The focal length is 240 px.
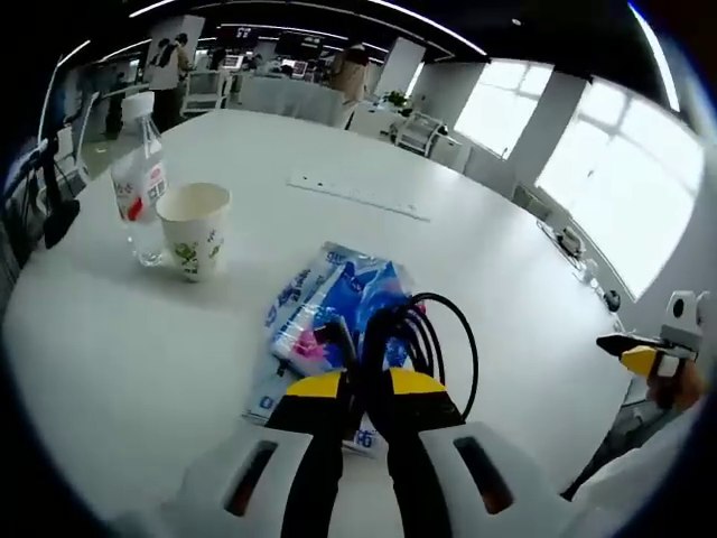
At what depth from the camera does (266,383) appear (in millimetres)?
154

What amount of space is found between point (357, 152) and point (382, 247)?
44.4 centimetres

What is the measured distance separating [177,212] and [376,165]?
55.8cm

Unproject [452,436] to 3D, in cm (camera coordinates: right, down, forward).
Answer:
(2.6, 5.0, 5.3)

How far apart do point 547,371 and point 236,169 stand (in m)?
0.660

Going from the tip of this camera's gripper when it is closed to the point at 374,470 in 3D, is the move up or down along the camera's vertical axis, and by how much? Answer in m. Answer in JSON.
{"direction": "down", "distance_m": 0.113}

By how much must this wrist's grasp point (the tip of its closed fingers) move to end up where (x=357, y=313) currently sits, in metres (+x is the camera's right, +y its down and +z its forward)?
(-0.003, -0.010, 0.077)

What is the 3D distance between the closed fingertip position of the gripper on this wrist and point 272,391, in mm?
83

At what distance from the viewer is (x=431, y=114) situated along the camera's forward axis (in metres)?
4.420

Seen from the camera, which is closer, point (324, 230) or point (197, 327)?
point (197, 327)

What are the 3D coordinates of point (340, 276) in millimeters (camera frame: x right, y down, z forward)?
(-26, 10, 247)

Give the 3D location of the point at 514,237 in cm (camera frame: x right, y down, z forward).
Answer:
(50.0, -9.8, 67.2)

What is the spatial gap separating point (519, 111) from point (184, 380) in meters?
3.891

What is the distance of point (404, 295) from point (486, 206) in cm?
71.1

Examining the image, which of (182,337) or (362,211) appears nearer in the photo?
(182,337)

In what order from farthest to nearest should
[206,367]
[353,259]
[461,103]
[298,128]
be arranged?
1. [461,103]
2. [298,128]
3. [353,259]
4. [206,367]

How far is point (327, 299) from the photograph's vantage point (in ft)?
0.733

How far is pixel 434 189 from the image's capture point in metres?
0.654

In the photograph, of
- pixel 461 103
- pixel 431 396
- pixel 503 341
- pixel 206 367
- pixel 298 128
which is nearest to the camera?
pixel 431 396

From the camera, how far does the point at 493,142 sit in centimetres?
281.3

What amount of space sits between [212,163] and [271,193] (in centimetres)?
17.2

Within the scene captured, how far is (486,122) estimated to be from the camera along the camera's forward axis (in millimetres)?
2920

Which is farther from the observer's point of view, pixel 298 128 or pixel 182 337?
pixel 298 128

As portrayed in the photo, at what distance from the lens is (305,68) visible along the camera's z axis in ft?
7.403

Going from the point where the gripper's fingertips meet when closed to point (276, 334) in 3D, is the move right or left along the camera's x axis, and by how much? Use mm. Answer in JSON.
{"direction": "left", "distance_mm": 71}

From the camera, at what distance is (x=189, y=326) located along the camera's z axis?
0.166 m

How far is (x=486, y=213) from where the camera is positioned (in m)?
0.712
